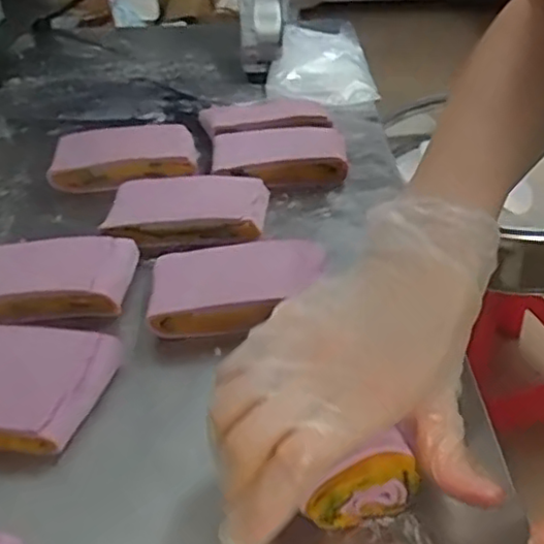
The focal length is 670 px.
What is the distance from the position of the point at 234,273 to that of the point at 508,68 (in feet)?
0.674

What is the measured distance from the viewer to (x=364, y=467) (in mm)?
279

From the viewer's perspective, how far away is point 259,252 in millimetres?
446

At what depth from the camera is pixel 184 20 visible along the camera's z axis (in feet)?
5.540

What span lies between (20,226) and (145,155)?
0.109 m

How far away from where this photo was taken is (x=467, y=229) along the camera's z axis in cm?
30.5

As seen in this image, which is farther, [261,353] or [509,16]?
[509,16]

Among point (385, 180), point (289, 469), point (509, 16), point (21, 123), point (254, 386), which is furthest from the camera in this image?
point (21, 123)

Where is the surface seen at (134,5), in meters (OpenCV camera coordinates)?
(-0.244, -0.482, 1.270)

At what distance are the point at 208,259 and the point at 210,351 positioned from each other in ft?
0.209

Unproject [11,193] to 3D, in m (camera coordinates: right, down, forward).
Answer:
(-0.206, -0.062, 0.567)

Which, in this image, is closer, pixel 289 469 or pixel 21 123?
pixel 289 469

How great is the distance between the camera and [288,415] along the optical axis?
27.2 cm

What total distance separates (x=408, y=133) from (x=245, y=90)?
59.0 centimetres

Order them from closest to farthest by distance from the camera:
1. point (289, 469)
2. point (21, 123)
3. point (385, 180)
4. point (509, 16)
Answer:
1. point (289, 469)
2. point (509, 16)
3. point (385, 180)
4. point (21, 123)

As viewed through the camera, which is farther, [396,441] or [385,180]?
[385,180]

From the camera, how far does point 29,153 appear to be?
0.629 m

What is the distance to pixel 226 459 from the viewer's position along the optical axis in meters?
0.275

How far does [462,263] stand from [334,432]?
0.099 m

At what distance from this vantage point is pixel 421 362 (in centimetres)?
28.3

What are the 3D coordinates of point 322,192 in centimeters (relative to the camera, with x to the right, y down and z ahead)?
(4.2, -6.5, 54.8)

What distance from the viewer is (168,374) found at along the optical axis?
395 mm

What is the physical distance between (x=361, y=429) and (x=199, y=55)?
653 mm
